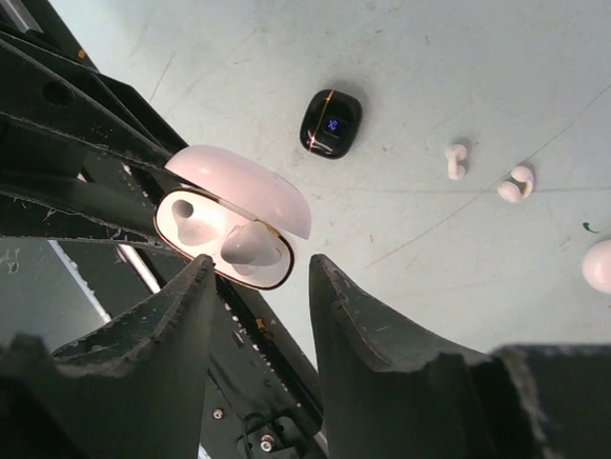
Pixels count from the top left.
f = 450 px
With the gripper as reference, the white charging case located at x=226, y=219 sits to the left.
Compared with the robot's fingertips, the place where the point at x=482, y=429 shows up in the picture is lower.
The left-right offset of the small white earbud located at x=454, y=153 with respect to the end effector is 14.8 centimetres right.
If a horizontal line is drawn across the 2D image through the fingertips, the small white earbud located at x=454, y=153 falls above it.
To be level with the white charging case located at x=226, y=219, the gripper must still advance 1.6 centimetres.
